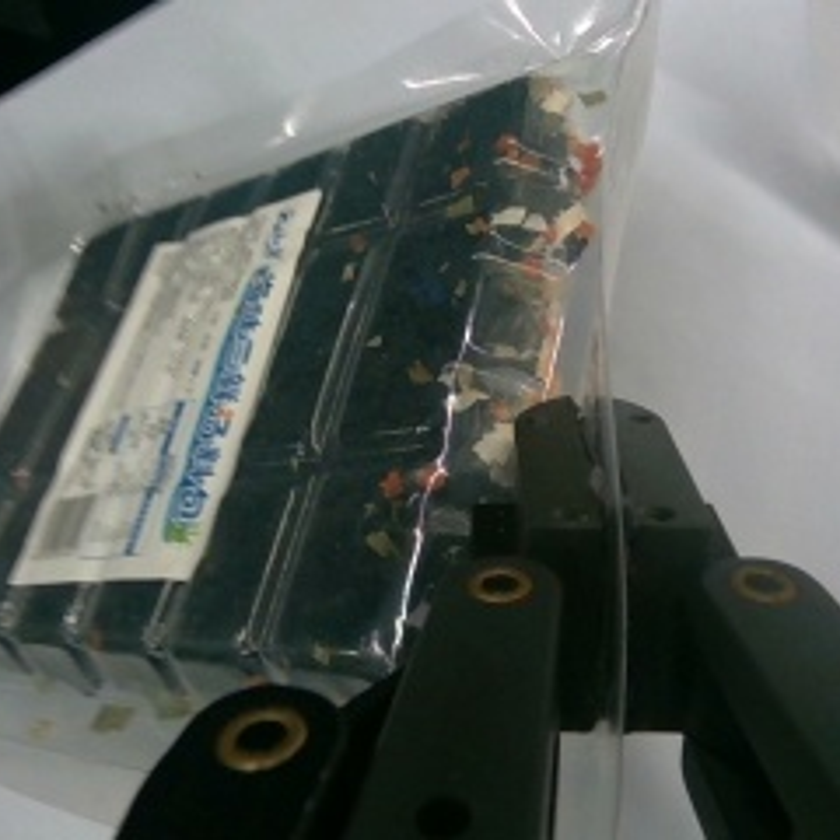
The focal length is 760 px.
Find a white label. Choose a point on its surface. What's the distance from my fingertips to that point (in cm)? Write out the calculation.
Where the fingertips would meet: at (576, 477), depth ≈ 11.2 cm
White label: at (124, 523), depth ≈ 15.8 cm
Forward = object depth - fingertip depth = 15.8 - 11.2 = 4.6 cm
Right of the fingertips ≈ -9.1 cm
Down from the fingertips ≈ 1.3 cm
Total distance = sqrt(forward^2 + right^2 + down^2) = sqrt(4.6^2 + (-9.1)^2 + 1.3^2) = 10.3 cm
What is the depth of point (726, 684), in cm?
6.4
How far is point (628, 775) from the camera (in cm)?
14.4
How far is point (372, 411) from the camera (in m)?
0.128
